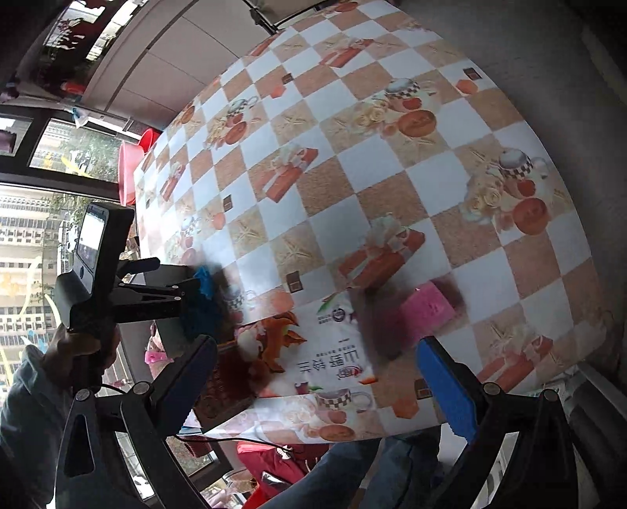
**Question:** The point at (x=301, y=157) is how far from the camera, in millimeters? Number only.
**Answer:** 306

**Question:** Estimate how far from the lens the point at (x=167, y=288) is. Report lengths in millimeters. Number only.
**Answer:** 220

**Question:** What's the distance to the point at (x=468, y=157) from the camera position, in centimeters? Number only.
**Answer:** 21.5

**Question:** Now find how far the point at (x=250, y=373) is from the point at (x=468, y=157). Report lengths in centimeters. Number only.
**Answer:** 35.4

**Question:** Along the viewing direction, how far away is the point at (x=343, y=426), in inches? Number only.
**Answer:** 10.3

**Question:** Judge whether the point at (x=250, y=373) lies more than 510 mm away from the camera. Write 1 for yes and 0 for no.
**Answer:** 0

